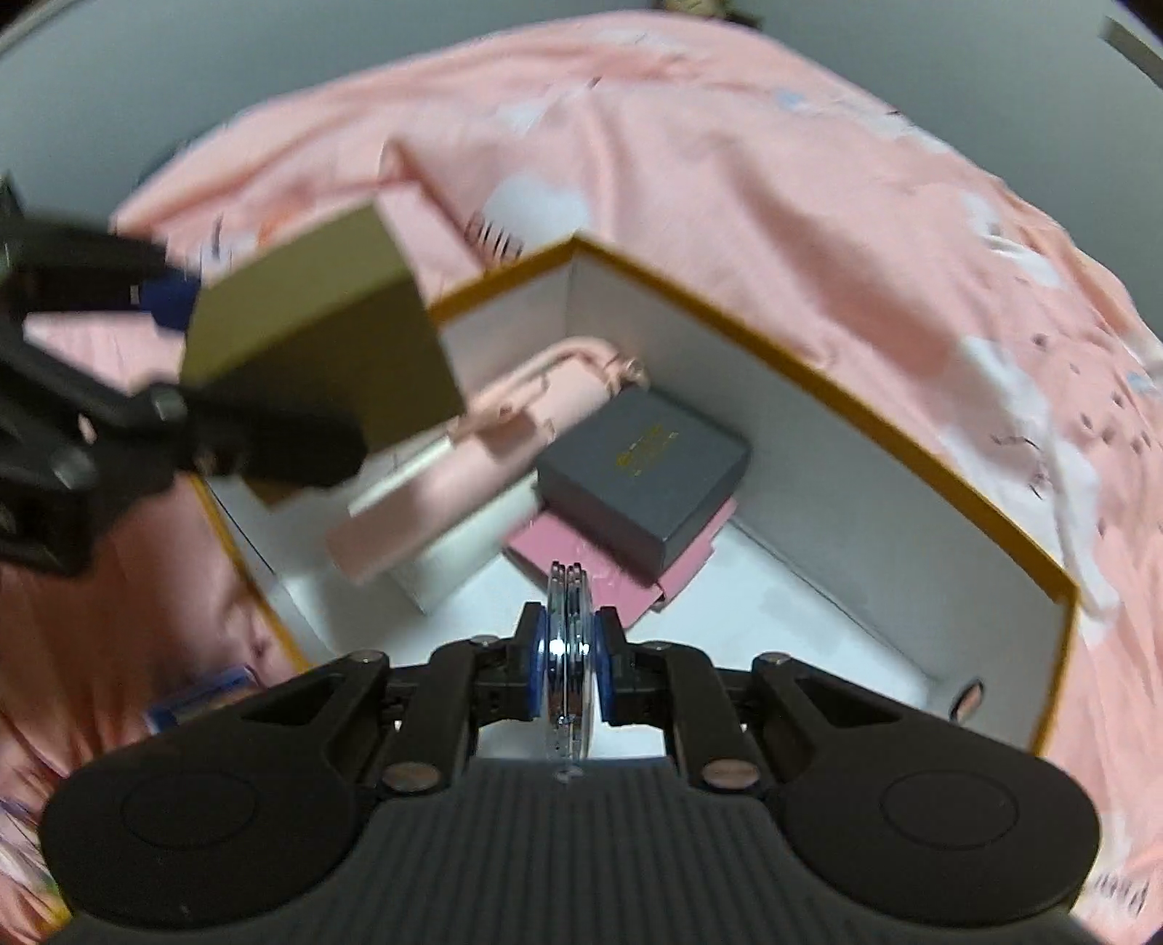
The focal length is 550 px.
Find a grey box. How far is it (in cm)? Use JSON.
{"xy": [646, 473], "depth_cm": 24.2}
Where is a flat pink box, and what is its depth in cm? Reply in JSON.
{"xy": [617, 575], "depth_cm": 25.2}
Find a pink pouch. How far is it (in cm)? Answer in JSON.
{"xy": [509, 415], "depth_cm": 23.0}
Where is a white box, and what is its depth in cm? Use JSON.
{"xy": [451, 568], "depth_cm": 25.6}
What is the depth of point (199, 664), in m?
0.209
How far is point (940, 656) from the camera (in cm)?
22.2
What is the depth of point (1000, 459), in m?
0.266
